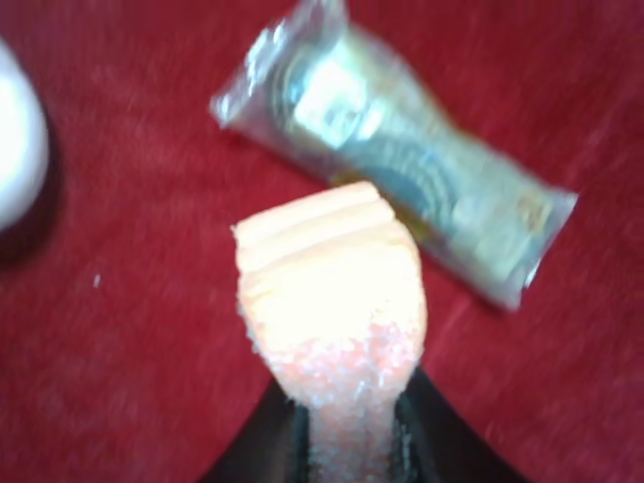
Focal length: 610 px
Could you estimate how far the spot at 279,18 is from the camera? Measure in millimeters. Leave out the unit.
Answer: 221
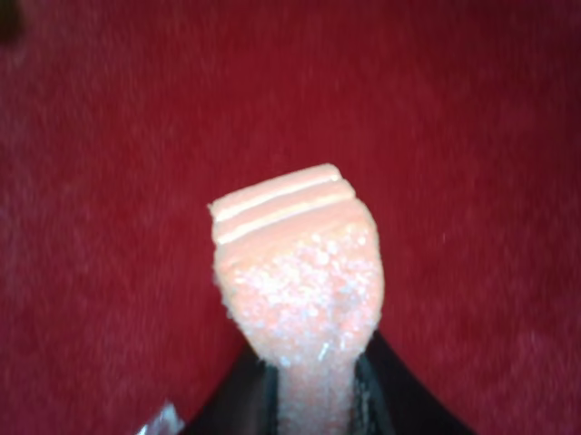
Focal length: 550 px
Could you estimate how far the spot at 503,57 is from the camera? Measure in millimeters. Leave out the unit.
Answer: 248
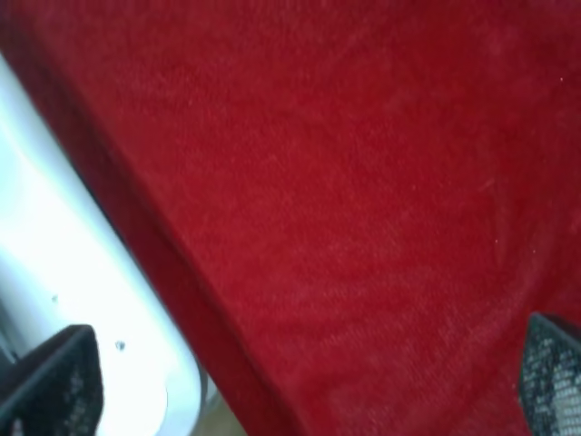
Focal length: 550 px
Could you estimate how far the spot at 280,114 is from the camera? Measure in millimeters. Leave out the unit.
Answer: 324
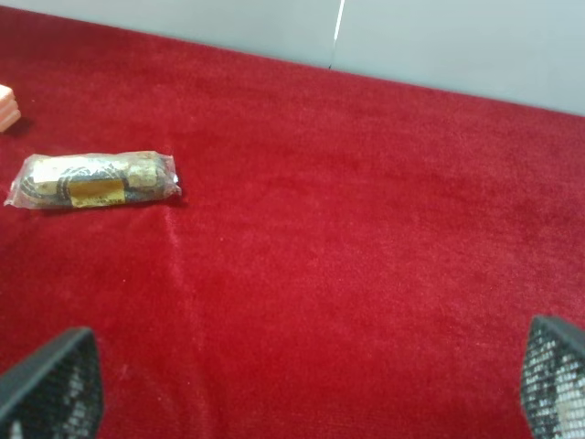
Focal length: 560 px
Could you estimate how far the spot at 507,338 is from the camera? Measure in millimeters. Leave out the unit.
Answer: 438
